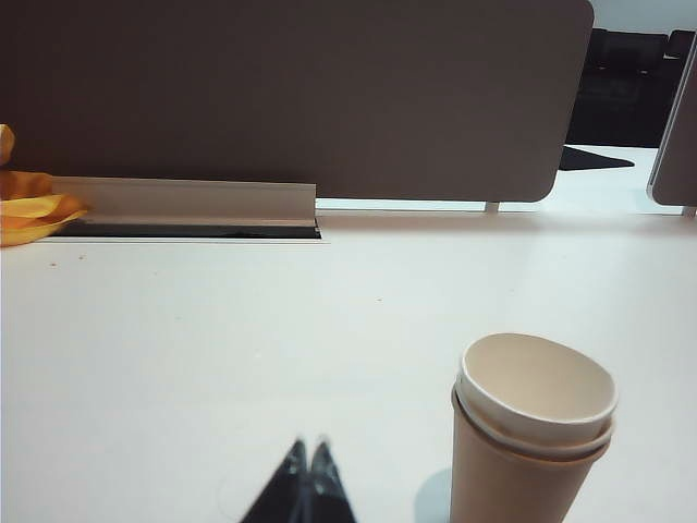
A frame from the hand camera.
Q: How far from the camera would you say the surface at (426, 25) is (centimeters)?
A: Somewhere near 70.7 centimetres.
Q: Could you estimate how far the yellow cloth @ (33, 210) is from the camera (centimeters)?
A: 62.1 centimetres from the camera.
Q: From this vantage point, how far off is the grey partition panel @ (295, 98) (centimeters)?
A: 71.7 centimetres from the camera.
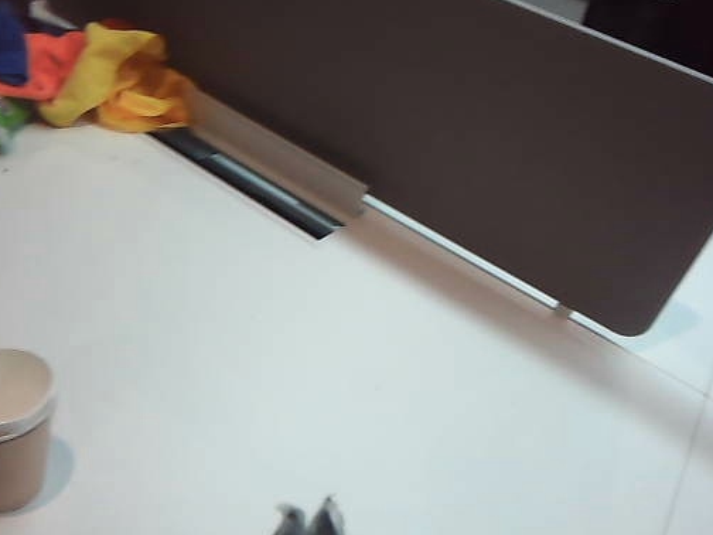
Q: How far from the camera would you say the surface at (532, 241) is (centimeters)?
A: Somewhere near 83.1 centimetres.
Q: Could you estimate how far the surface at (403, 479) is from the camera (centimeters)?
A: 60.5 centimetres from the camera.
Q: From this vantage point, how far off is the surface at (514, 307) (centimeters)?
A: 85.7 centimetres from the camera.
